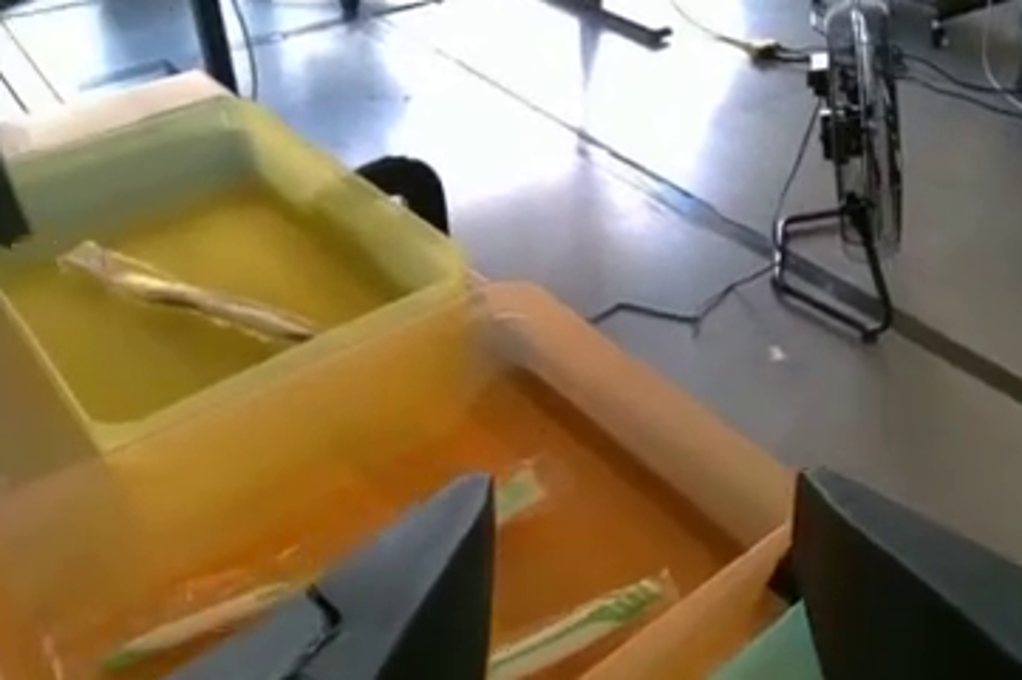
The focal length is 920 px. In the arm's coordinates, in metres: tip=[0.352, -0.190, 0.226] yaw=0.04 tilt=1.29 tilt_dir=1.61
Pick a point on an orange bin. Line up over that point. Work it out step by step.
Orange bin: pixel (210, 514)
Spot straight below the gripper: below the image
Offset right in the image ~ -0.166 m
Offset up in the image ~ 0.189 m
Image right, in the arm's axes = (cos(yaw), sin(yaw)) = (cos(0.04), sin(0.04)) = (0.999, 0.040)
Image up, in the arm's axes = (-sin(yaw), cos(yaw)) = (-0.040, 0.999)
Move = offset right * image right + offset up * image up = -0.166 * (0.999, 0.040) + 0.189 * (-0.040, 0.999) = (-0.173, 0.182) m
Target = tip + move = (0.352, -0.190) + (-0.173, 0.182) = (0.179, -0.008) m
Length of the move = sqrt((-0.173)**2 + 0.182**2) = 0.251 m
Lined up to begin with (within 0.02 m)? 0.251 >= 0.02, so no
